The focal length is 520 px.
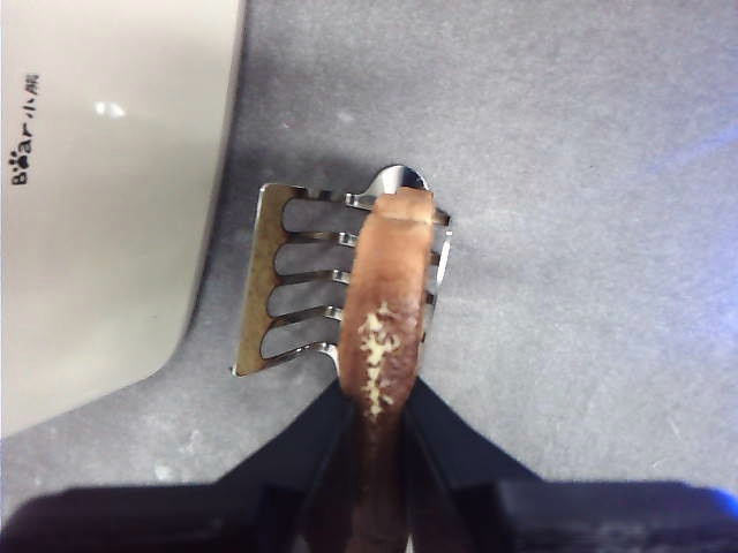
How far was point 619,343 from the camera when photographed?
230mm

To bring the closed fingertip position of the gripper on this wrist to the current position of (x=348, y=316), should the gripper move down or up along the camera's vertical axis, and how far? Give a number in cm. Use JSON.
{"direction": "up", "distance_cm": 1.9}

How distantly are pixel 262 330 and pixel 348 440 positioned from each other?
12.7 centimetres

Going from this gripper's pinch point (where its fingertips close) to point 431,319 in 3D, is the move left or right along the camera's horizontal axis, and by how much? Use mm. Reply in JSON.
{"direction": "right", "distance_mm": 26}

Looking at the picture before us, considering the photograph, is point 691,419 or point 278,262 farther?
point 278,262

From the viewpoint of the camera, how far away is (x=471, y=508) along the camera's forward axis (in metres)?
0.067

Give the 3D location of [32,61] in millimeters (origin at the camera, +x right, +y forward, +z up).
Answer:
(-100, 151, 62)

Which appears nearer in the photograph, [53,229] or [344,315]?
[344,315]

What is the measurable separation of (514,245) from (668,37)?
102mm

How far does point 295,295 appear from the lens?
0.890 feet

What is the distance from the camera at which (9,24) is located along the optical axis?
0.142 m

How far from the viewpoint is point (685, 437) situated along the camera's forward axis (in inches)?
8.96

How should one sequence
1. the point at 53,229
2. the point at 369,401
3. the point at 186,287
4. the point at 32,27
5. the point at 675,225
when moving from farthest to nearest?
the point at 186,287
the point at 675,225
the point at 53,229
the point at 32,27
the point at 369,401

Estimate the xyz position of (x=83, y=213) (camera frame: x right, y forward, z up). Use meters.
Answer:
(-0.103, 0.183, 0.022)

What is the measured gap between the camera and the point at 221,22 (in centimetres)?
23.0

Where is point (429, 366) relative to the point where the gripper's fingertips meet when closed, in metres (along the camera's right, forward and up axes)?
(0.025, 0.125, -0.017)

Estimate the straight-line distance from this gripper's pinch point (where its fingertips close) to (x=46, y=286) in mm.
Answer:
123

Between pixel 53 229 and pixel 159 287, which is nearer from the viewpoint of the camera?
pixel 53 229

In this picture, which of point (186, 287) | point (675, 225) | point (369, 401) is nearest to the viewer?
point (369, 401)

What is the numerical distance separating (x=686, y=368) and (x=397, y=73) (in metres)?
0.182

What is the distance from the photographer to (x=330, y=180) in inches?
10.23

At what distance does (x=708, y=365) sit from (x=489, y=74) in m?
0.156

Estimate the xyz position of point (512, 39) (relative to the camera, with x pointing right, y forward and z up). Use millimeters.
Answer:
(58, 227, 102)

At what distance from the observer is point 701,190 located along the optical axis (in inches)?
8.40

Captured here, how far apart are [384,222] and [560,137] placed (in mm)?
140

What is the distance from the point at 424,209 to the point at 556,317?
136mm

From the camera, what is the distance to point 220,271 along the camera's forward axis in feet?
0.933
